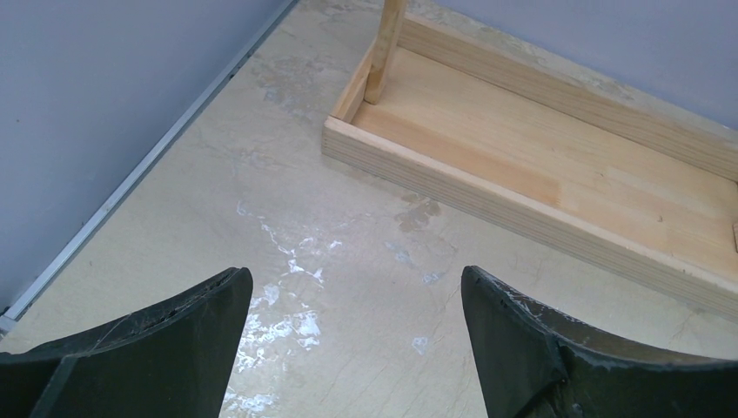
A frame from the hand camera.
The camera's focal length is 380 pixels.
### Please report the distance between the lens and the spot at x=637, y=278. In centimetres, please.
42.8 centimetres.

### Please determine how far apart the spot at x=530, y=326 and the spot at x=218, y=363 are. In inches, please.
3.6 inches.

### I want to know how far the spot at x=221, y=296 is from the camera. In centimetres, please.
11.9 centimetres.

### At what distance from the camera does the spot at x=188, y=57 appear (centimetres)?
45.1 centimetres.

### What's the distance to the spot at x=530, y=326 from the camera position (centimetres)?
8.6 centimetres.

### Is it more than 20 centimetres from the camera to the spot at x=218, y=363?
No.

